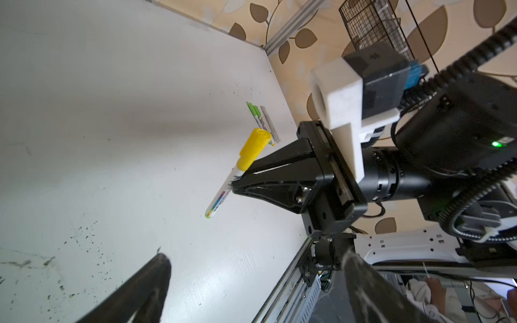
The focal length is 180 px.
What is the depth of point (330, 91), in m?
0.103
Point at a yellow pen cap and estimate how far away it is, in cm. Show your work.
Pixel: (259, 138)
Endpoints: (238, 167), (265, 130)
Size in pixels = sqrt((265 - 238)^2 + (167 - 130)^2) = 46 px
Physical size ≈ 3.8 cm
Distance = focal length * physical size / size in pixels = 180 * 3.8 / 46 = 14.9 cm
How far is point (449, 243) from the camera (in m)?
0.352
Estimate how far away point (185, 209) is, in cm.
33.6
